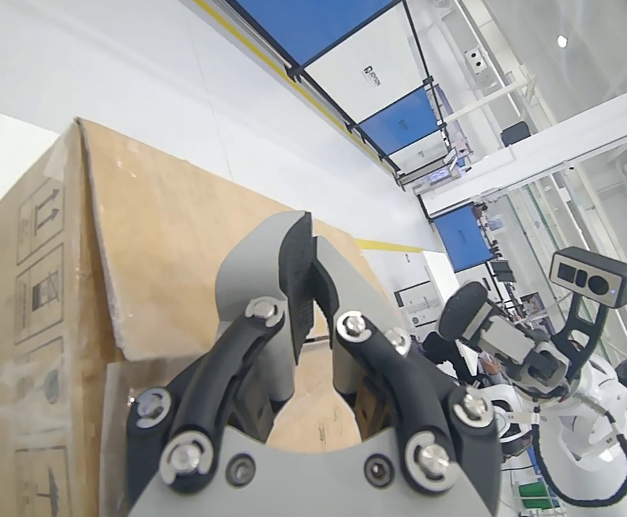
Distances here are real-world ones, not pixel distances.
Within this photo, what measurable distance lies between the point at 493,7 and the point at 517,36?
800 mm

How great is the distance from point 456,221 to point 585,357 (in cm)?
710.0

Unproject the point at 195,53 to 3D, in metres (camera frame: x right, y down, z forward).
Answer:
(-0.638, -1.103, 1.678)

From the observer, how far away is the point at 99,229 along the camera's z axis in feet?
0.423

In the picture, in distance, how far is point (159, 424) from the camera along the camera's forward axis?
0.074m

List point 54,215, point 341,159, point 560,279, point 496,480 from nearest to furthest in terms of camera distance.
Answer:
point 496,480
point 54,215
point 560,279
point 341,159

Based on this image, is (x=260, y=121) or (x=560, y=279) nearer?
(x=560, y=279)

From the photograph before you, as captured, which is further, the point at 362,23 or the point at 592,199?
the point at 592,199

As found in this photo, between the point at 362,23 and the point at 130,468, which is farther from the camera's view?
the point at 362,23

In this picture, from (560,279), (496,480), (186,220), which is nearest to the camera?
(496,480)

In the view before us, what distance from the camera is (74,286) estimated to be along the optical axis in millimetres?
123

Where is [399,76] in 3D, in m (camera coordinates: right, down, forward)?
(0.915, -1.929, 3.369)

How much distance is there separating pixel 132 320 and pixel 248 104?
2.160 m

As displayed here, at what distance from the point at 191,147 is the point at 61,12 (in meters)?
0.628

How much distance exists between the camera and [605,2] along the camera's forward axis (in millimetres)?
4587

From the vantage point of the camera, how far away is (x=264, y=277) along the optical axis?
9.9 cm

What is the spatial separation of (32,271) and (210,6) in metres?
2.547

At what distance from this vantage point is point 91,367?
11.7 cm

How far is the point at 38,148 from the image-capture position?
275mm

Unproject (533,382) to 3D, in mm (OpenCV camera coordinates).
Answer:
(195, 110, 293)

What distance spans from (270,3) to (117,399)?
9.186ft

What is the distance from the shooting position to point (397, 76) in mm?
3356

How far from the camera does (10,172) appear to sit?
250 mm
